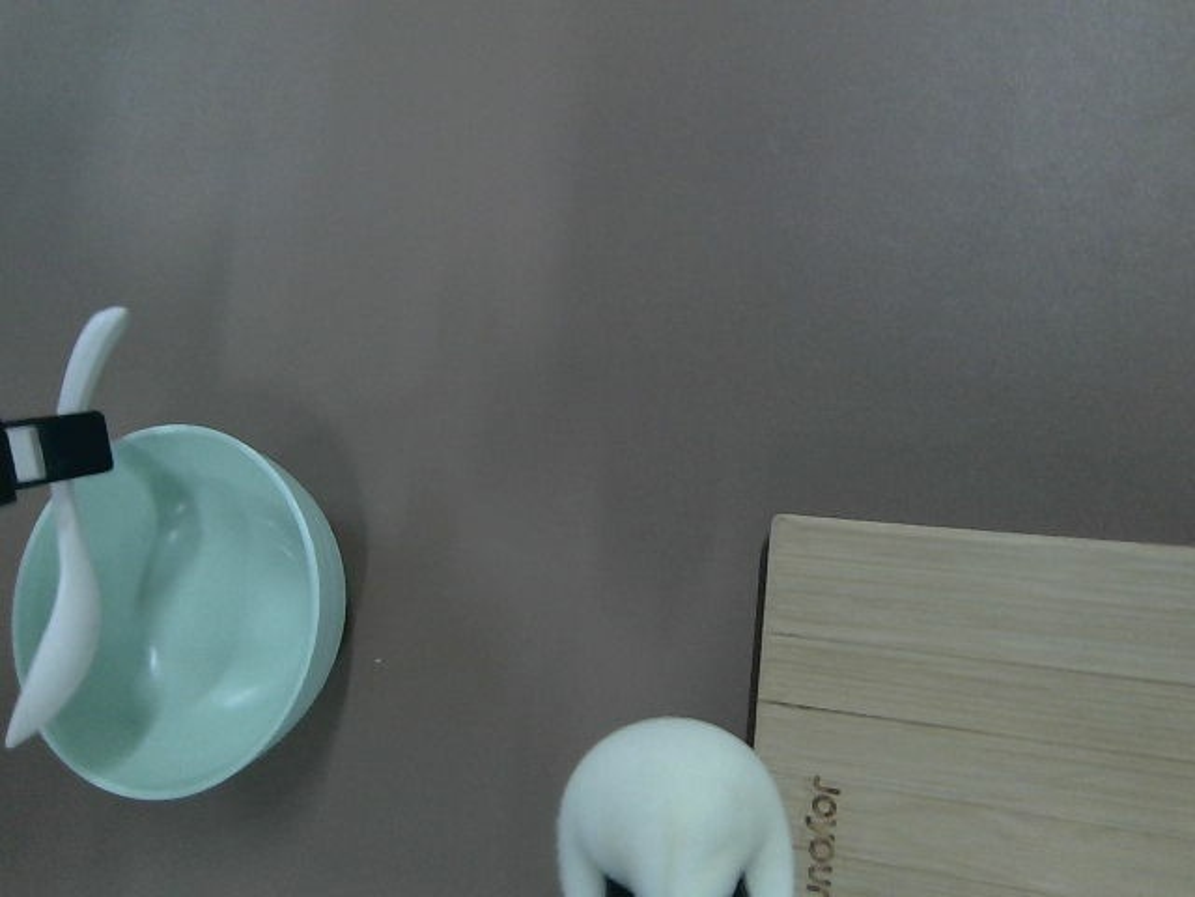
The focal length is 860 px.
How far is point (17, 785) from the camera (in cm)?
38.5
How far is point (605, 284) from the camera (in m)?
0.35
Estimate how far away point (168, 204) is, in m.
0.41
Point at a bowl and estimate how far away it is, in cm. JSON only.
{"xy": [213, 550], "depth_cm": 36.0}
